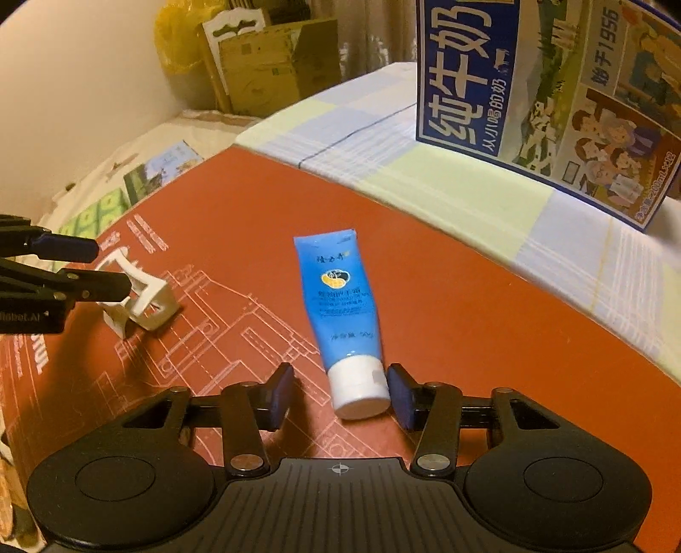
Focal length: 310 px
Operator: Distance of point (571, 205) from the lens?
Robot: about 23.9 centimetres
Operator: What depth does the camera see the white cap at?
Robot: about 12.5 centimetres
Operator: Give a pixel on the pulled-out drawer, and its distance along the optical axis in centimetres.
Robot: no pulled-out drawer in this image
